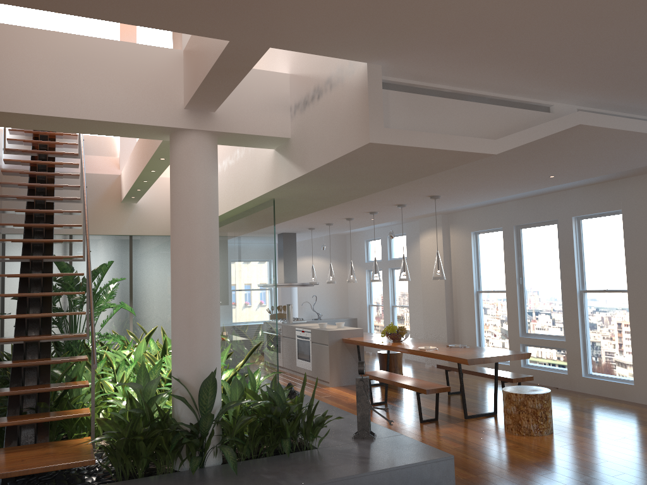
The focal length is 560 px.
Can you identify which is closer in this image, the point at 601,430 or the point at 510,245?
the point at 601,430

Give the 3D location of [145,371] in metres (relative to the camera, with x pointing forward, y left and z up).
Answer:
(3.82, 1.21, -0.88)

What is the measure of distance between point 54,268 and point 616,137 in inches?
258

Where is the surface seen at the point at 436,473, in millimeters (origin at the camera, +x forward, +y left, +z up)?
(3608, -726, -1491)

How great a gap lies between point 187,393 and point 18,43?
2374 millimetres

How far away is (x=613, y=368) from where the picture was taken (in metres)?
7.07

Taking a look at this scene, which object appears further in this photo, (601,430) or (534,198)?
(534,198)

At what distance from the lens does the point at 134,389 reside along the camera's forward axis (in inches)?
144

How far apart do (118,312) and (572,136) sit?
6.01m

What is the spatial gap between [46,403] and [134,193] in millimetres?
3498

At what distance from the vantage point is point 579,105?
3.89 meters

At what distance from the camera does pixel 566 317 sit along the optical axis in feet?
25.0

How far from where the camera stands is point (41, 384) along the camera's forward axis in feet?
13.4

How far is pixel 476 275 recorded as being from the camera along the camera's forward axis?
369 inches

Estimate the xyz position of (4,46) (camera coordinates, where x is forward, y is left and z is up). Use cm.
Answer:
(330, 188, 116)

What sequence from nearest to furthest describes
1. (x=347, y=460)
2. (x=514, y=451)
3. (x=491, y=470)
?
(x=347, y=460)
(x=491, y=470)
(x=514, y=451)

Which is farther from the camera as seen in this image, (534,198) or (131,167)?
(534,198)

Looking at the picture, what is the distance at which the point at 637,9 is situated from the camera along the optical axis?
2525mm

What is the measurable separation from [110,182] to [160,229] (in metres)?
0.91

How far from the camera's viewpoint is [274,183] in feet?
14.3

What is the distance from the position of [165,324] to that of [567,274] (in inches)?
219

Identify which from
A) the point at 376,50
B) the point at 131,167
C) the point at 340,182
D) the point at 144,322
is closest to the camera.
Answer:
the point at 376,50

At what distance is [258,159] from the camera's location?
471cm
